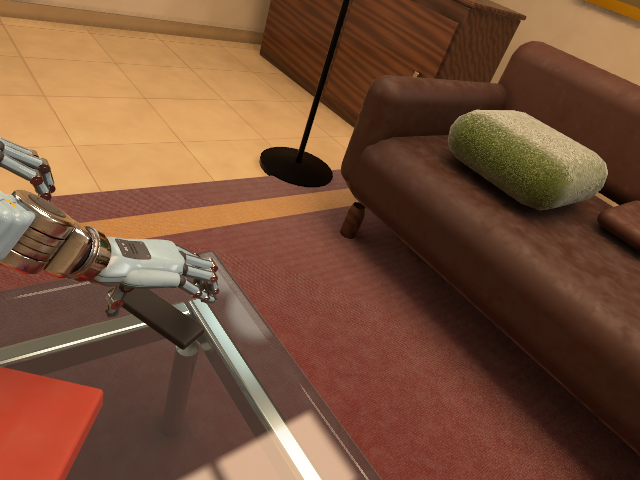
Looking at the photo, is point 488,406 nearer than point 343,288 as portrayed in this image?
Yes

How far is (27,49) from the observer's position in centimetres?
249.3

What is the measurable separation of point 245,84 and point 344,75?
62.4cm

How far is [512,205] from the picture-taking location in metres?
1.528

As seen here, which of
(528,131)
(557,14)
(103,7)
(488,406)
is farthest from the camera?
(557,14)

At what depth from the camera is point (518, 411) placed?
1.433 m

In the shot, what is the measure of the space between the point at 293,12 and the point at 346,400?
273.9cm

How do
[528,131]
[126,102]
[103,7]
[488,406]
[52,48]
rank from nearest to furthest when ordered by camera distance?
[488,406] → [528,131] → [126,102] → [52,48] → [103,7]

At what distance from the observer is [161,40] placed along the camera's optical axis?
3.215 meters

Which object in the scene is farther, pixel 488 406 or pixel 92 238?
pixel 488 406

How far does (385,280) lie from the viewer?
5.779ft

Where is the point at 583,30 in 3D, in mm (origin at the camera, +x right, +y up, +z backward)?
(1798, 1430, -3278)

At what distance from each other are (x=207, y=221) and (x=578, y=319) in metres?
1.213

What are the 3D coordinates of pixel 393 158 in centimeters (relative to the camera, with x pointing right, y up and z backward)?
(24.9, 27.7, -163.0)

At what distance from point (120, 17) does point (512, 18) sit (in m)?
2.388

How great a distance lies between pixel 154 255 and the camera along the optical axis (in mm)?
624

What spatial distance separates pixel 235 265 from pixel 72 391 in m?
0.999

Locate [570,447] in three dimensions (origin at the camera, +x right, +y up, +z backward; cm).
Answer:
(72.0, -59.6, -138.0)

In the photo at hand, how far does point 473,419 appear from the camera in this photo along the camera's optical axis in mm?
1357

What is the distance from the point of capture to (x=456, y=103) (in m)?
1.809

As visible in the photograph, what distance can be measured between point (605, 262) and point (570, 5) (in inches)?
106.67

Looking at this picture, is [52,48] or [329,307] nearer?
[329,307]

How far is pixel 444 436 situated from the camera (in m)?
1.281
